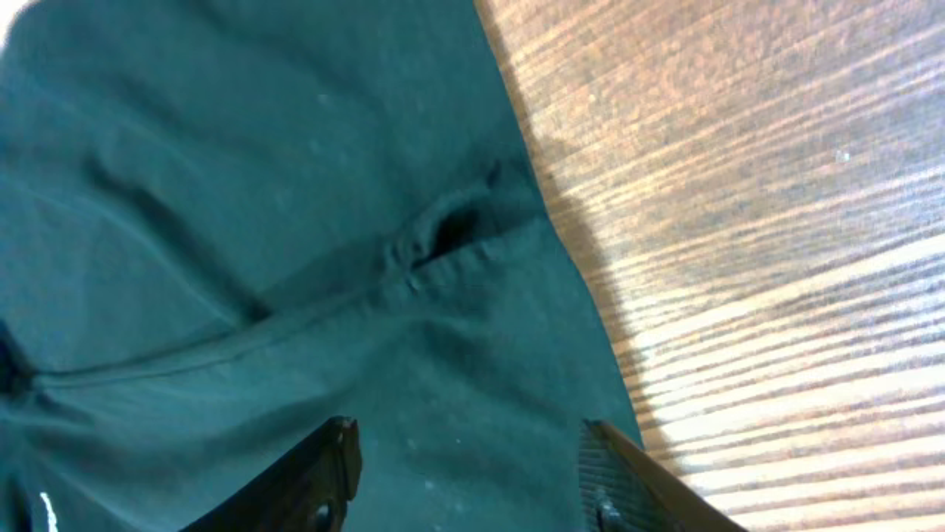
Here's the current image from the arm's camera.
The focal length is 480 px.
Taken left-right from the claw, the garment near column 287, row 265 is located 7.6 centimeters left.
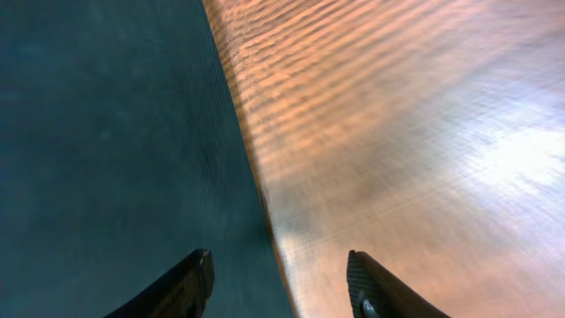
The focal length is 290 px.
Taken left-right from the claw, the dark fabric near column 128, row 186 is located 5.9 centimeters left.
